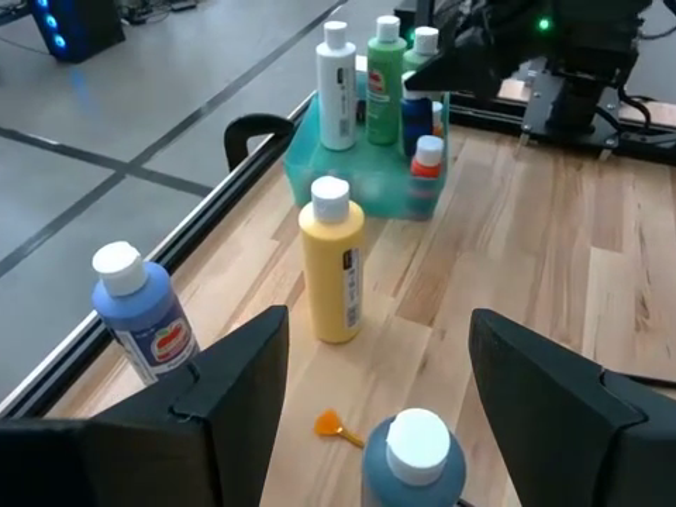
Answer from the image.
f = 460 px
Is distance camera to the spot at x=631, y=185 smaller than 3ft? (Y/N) Y.
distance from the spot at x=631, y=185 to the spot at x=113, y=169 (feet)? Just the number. 6.9
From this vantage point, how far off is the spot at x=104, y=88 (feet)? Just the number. 9.0
